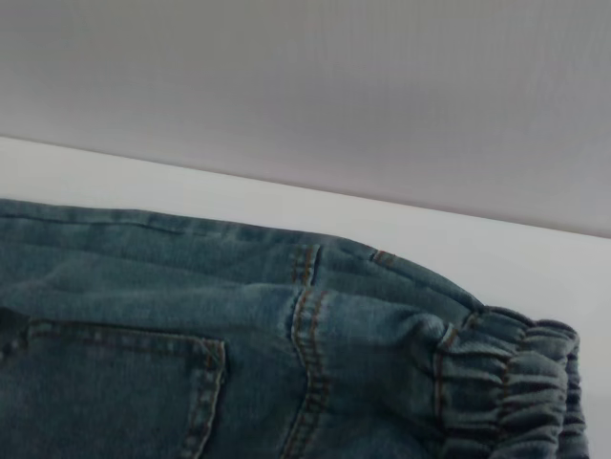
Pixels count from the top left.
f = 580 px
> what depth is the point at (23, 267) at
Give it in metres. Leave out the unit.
0.328
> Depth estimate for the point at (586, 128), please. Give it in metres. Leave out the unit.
0.274
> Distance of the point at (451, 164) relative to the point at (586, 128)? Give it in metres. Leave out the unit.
0.068
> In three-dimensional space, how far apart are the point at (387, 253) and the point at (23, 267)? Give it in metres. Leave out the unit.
0.203
